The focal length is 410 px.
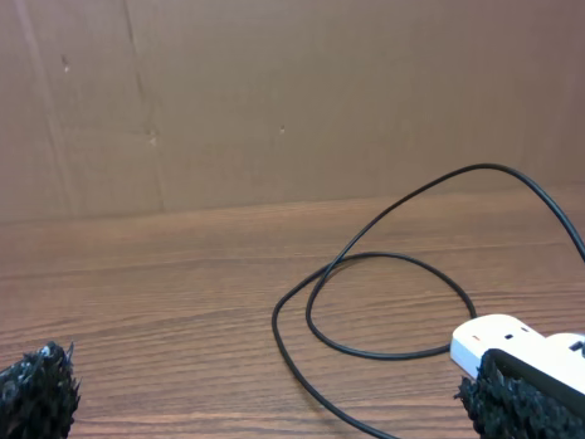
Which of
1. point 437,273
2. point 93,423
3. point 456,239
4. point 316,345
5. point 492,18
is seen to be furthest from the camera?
point 492,18

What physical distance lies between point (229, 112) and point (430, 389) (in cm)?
44.6

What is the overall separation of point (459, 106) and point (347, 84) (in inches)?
6.75

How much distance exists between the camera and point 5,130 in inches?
23.01

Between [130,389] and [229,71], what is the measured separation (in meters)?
0.425

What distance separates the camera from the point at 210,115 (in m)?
0.595

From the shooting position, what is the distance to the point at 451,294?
1.385ft

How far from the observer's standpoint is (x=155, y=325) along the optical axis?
0.400m

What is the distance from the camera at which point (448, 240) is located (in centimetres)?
52.1

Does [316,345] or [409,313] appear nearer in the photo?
[316,345]

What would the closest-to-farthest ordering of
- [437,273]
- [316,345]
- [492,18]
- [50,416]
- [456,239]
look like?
[50,416], [316,345], [437,273], [456,239], [492,18]

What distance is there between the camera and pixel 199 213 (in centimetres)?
63.9

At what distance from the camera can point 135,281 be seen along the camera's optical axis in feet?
1.545

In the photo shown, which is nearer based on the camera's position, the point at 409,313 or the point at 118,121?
the point at 409,313

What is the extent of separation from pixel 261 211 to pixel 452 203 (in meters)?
0.290

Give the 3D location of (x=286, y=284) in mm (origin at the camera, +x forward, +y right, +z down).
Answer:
(452, -7, 72)

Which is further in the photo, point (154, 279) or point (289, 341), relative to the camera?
point (154, 279)

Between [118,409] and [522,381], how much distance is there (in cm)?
31.7

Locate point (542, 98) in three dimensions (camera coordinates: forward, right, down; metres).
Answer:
(0.611, 0.371, -0.179)

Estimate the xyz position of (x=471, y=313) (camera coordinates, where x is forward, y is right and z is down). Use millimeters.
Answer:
(390, 169, 89)

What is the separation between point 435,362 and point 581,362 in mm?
107

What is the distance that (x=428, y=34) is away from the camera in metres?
0.563

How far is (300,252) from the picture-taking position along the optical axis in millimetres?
512
